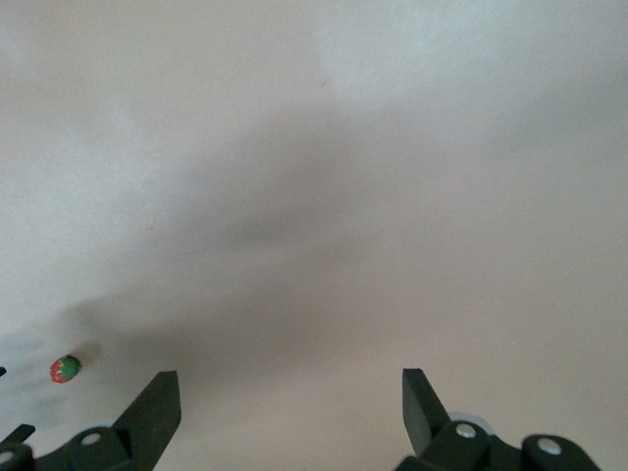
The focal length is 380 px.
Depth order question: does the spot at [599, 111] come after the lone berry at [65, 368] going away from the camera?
nope

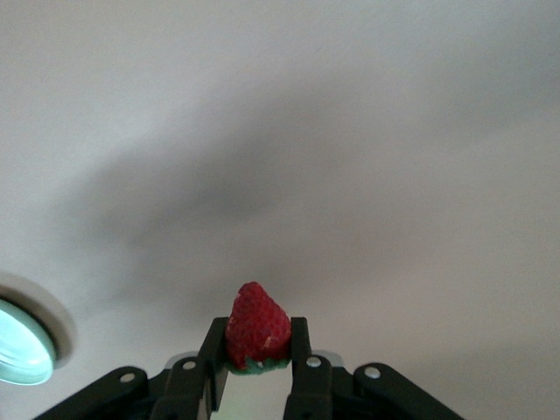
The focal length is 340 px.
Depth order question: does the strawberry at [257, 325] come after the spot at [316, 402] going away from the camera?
yep

